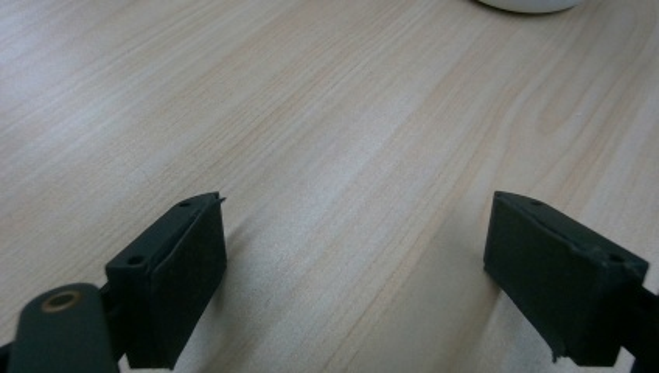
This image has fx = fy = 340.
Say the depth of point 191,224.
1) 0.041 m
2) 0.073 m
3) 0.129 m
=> 2)
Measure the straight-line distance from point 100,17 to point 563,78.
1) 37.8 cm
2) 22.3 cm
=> 2)
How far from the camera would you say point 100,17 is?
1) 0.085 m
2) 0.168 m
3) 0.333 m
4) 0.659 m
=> 2)
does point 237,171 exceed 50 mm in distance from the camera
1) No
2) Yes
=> 2)
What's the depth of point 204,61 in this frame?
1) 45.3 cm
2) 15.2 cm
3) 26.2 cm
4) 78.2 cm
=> 2)
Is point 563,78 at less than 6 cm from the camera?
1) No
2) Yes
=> 1)
